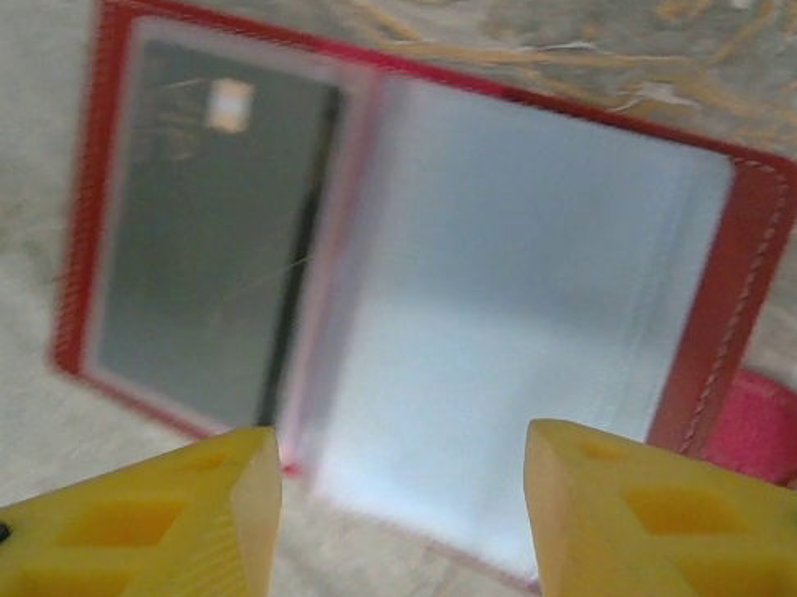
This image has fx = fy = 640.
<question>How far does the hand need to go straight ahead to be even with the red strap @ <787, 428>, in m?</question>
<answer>0.024 m.</answer>
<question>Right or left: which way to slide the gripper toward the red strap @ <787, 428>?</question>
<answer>Right.</answer>
